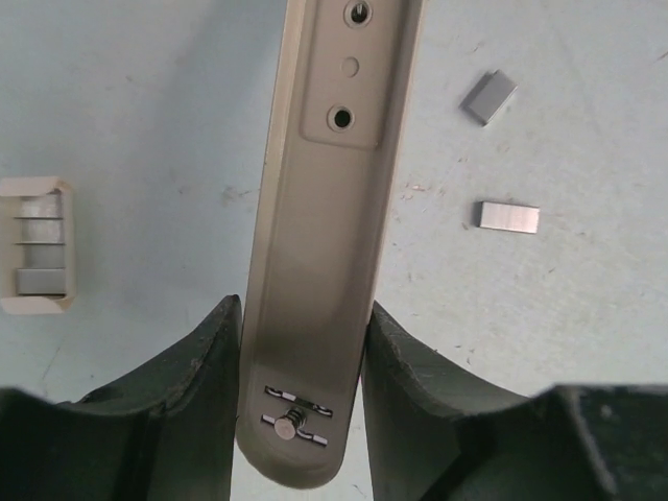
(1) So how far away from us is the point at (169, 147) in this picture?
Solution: About 8.5 in.
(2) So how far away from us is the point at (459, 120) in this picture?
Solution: About 8.6 in.
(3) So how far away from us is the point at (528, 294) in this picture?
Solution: About 8.7 in.
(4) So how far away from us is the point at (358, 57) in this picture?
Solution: About 5.1 in.
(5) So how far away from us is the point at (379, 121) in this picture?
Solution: About 5.1 in.
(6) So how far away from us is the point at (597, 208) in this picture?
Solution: About 8.7 in.
